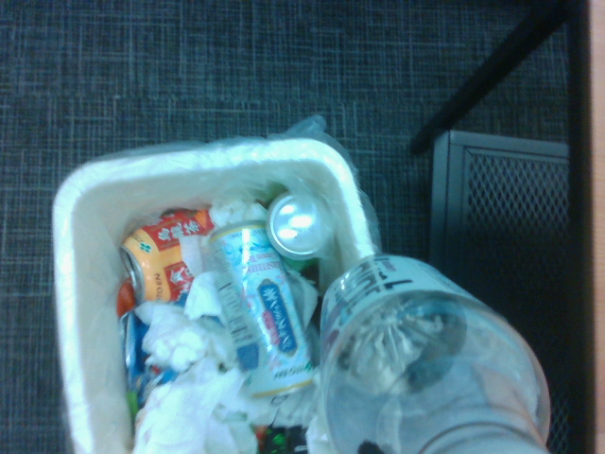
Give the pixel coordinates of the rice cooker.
not in this picture
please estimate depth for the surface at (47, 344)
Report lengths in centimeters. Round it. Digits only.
78
